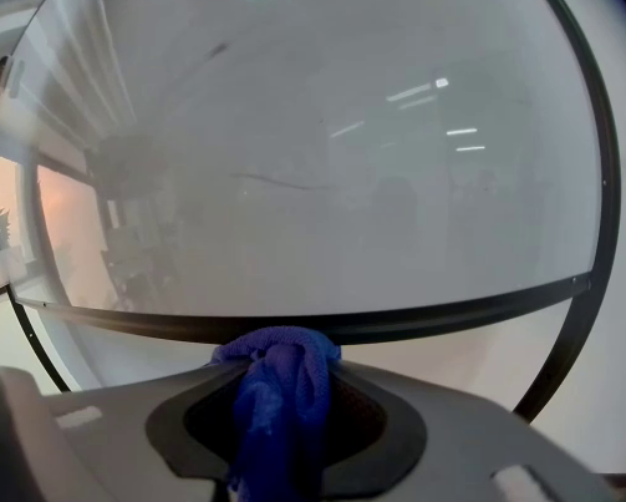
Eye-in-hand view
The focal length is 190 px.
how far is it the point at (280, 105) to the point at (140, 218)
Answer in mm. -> 106
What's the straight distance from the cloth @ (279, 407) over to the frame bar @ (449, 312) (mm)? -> 110
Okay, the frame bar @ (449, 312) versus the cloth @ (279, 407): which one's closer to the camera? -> cloth
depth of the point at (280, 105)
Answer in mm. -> 77
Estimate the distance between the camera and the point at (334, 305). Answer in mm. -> 104
